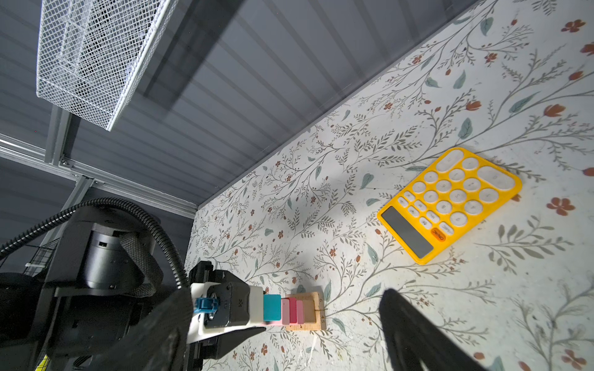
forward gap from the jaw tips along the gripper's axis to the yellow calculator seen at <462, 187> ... 16 centimetres
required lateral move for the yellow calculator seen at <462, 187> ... right
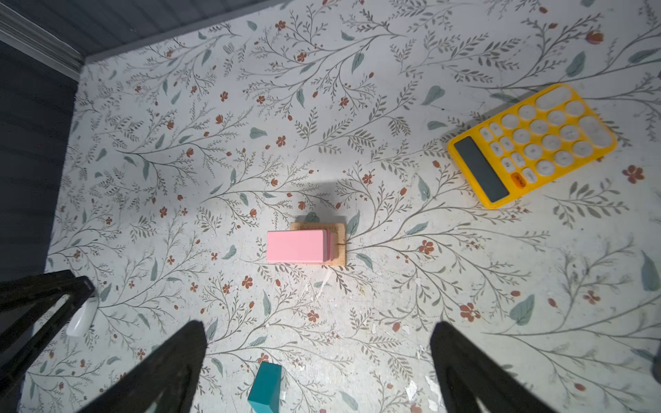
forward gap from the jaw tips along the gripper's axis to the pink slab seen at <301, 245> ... 12 centimetres
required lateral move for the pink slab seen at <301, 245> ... left
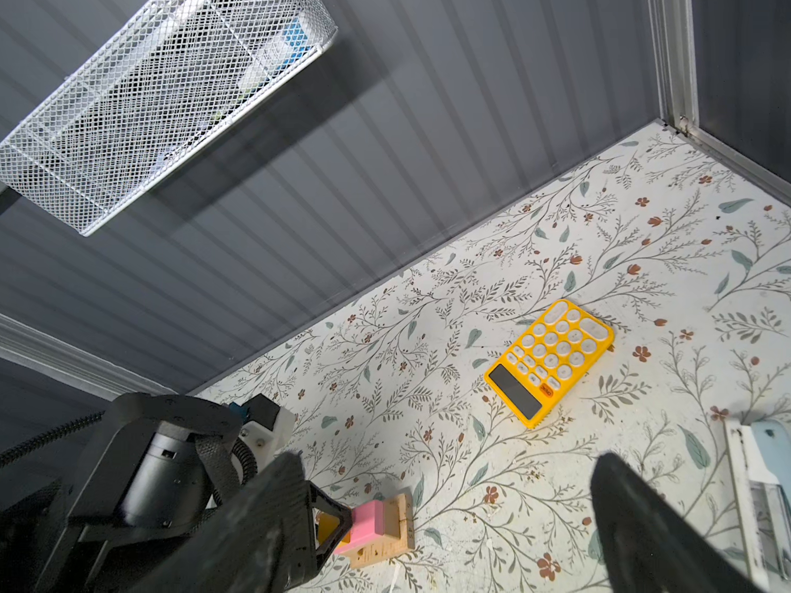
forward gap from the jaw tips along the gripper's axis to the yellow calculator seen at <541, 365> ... 25 centimetres
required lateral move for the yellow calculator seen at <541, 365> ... right
